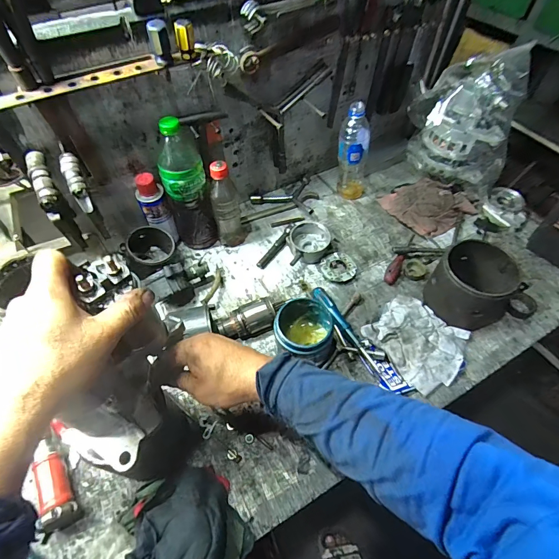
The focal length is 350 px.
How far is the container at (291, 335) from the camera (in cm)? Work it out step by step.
Opposite edges: (307, 297), (307, 361)
Real size ≈ 10.4 cm
Size in the image = 361 − 297 = 64 px
Depth = focal length × real size ÷ size in the image = 350 × 10.4 ÷ 64 = 56.9 cm
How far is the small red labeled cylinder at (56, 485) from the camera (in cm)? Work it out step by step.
Opposite edges: (44, 439), (72, 524)
Real size ≈ 12.2 cm
Size in the image = √((72 − 44)² + (524 − 439)²) = 89 px
Depth = focal length × real size ÷ size in the image = 350 × 12.2 ÷ 89 = 48.0 cm
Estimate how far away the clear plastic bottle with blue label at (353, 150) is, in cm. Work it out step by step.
Opposite edges: (355, 101), (351, 200)
Real size ≈ 21.4 cm
Size in the image = √((355 − 351)² + (200 − 101)²) = 99 px
Depth = focal length × real size ÷ size in the image = 350 × 21.4 ÷ 99 = 75.7 cm
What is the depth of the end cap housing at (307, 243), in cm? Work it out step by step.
Opposite edges: (287, 240), (332, 240)
Real size ≈ 9.3 cm
Size in the image = 332 − 287 = 45 px
Depth = focal length × real size ÷ size in the image = 350 × 9.3 ÷ 45 = 72.3 cm
